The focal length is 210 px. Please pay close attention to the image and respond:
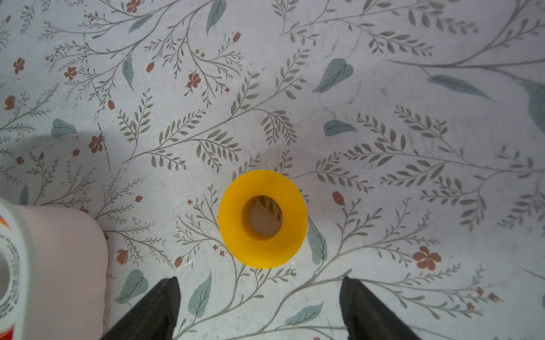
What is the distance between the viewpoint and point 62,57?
8.22 inches

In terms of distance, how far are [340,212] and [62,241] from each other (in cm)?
19.6

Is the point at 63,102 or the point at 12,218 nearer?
the point at 12,218

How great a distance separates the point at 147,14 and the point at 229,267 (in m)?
0.236

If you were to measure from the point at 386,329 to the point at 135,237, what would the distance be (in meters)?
0.183

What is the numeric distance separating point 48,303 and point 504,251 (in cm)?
28.8

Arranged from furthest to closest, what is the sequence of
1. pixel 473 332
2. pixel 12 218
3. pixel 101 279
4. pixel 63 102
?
1. pixel 63 102
2. pixel 101 279
3. pixel 473 332
4. pixel 12 218

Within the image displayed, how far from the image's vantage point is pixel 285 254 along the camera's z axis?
0.131m

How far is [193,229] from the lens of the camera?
0.166 m

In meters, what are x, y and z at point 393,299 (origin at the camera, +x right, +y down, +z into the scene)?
(0.079, 0.080, 0.144)

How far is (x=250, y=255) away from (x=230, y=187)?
0.140 ft

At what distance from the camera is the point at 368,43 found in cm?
16.9

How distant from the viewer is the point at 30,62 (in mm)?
214

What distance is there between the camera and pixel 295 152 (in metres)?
0.164

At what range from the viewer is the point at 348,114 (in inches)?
6.43

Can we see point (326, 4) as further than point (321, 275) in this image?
Yes

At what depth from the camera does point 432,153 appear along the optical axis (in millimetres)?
153

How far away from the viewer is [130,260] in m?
0.169

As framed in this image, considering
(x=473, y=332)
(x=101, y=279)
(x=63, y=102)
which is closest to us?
(x=473, y=332)

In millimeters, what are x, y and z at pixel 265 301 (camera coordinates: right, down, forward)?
(-5, 89, 152)

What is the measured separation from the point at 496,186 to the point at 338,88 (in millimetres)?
119

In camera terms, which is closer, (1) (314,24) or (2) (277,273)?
(2) (277,273)

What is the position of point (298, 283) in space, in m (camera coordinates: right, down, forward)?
(0.018, 0.075, 0.151)
